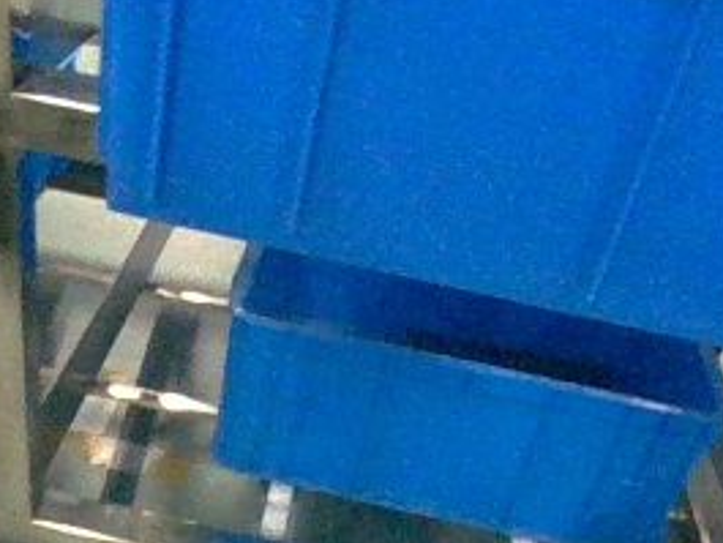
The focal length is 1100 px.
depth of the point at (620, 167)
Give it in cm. 47.8 centimetres
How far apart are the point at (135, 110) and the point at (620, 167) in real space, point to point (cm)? 20.7 centimetres
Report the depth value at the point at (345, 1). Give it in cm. 45.2 centimetres
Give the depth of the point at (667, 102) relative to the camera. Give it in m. 0.462 metres
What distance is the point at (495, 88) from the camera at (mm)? 465 millimetres
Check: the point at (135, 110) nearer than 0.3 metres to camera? no
